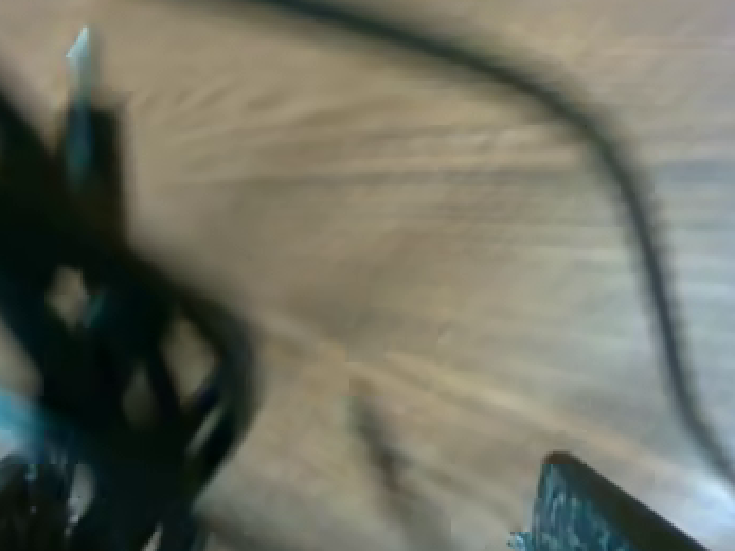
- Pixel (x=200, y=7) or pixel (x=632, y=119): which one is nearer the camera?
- The closer one is pixel (x=632, y=119).
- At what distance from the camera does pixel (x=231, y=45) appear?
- Maybe 17.0 inches.
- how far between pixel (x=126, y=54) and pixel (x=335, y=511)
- Straight line: 14.9 inches.
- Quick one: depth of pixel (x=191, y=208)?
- Close to 15.9 inches.
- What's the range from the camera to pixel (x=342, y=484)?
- Somewhere near 11.7 inches.
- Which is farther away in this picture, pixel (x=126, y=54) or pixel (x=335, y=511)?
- Pixel (x=126, y=54) is more distant.
